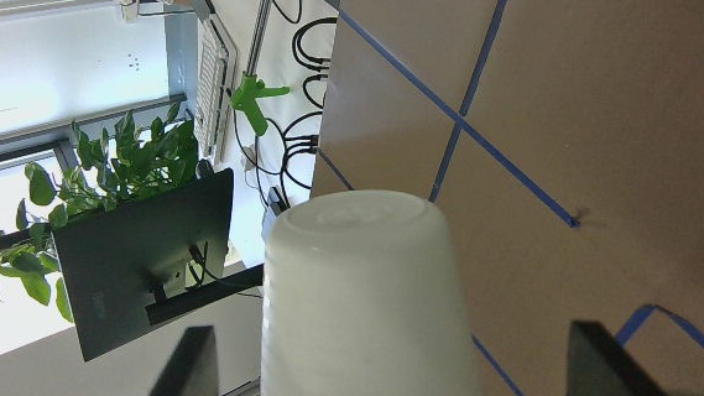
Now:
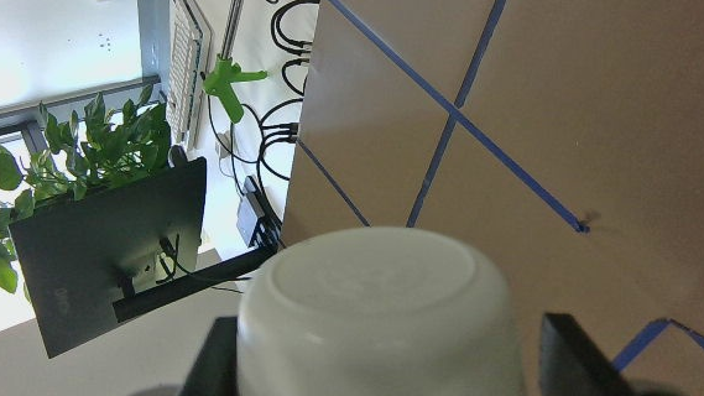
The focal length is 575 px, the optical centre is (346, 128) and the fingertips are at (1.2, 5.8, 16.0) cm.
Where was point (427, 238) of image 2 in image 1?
[398, 196]
